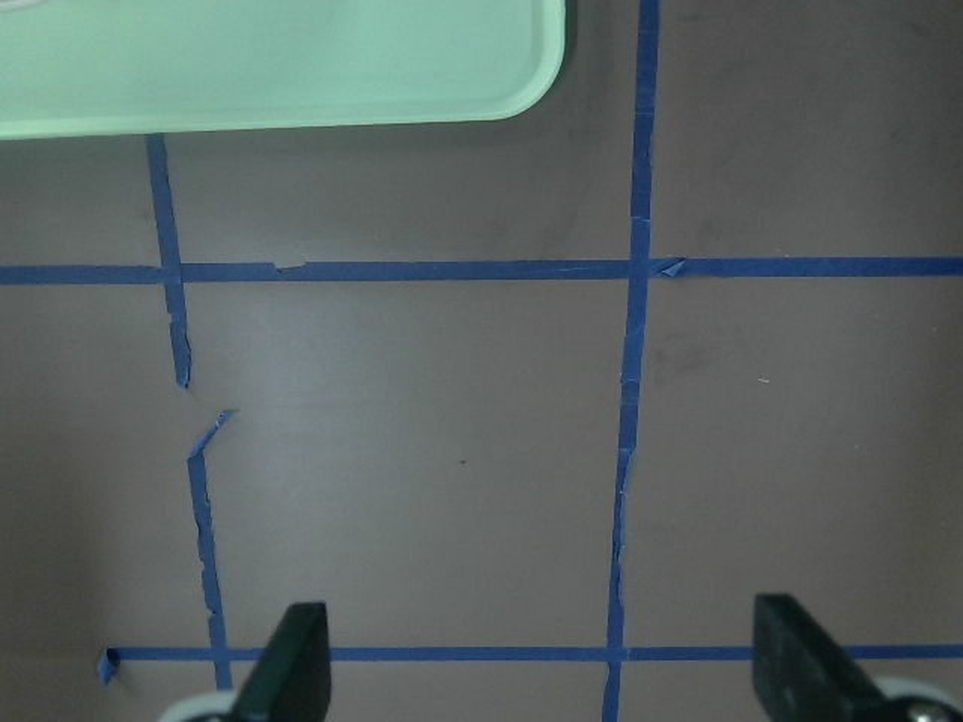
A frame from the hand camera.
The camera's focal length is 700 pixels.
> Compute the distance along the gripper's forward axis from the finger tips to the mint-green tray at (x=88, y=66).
approx. 194 mm
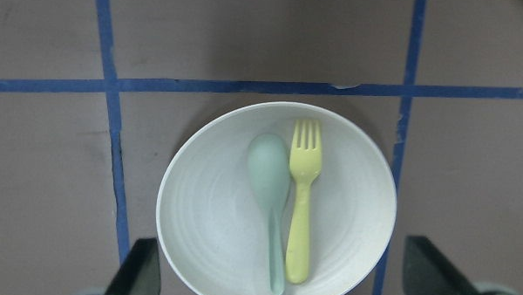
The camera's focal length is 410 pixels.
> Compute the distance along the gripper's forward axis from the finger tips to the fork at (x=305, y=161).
approx. 175 mm
